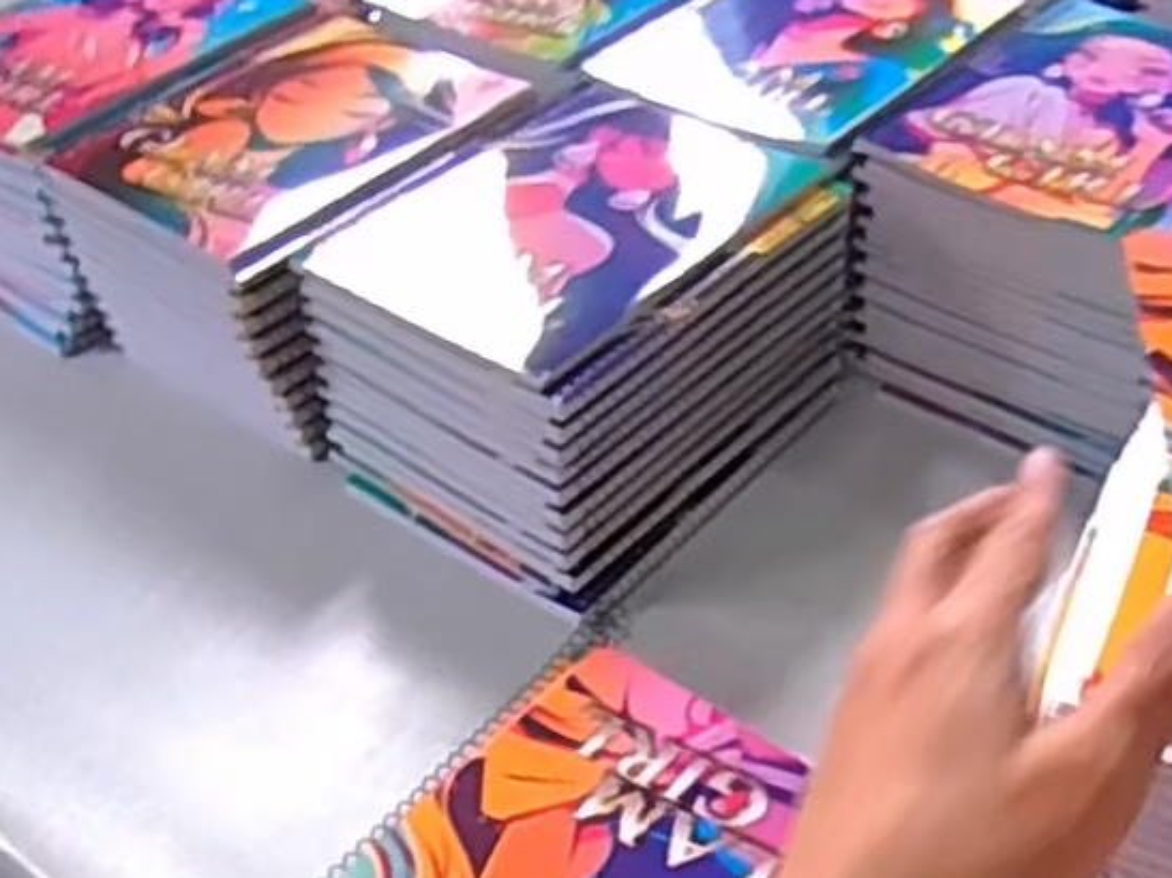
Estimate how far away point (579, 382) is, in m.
0.594
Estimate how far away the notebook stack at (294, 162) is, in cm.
72.8
